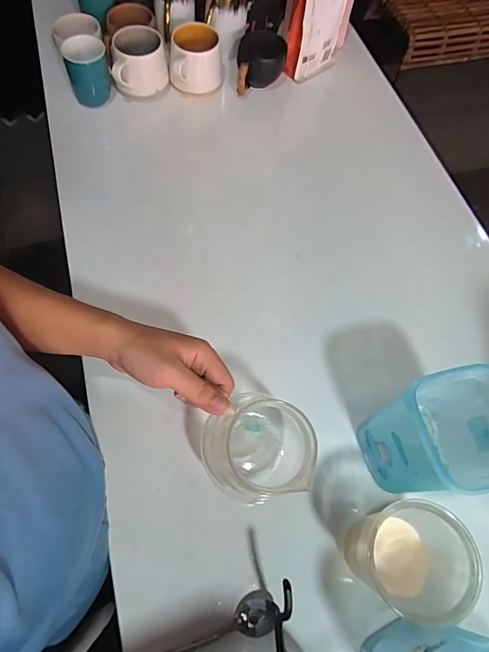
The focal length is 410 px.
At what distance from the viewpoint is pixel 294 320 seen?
0.555 meters

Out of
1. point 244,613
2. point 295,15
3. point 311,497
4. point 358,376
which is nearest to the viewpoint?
point 244,613

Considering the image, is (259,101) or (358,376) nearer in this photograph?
(358,376)

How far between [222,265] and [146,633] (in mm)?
429

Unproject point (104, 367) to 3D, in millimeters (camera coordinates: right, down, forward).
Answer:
(-172, 52, 490)

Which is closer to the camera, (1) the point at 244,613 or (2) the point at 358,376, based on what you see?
(1) the point at 244,613

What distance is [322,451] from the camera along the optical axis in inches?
18.79

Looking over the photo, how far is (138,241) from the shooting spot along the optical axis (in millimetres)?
593

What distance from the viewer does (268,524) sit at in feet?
1.448

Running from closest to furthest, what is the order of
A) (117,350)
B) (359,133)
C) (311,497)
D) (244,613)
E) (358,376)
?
(117,350), (244,613), (311,497), (358,376), (359,133)

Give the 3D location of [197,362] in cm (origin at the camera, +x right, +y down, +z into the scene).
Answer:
(-4.4, 3.3, 36.6)

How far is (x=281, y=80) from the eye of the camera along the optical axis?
0.750 metres

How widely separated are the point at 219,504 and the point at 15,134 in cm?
207.5

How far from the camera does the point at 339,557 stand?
43.5cm

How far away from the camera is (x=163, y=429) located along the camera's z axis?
470 mm

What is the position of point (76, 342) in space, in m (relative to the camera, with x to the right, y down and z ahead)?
(-0.155, 0.016, 0.367)

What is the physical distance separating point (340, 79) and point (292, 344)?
0.534 metres

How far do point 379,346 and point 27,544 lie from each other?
447 mm

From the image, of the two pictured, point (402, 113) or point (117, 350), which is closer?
point (117, 350)

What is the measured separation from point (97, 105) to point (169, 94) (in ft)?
0.409

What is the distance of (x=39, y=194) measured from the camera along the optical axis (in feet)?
5.895

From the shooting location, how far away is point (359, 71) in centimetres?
77.8

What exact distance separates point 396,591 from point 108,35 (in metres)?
0.861
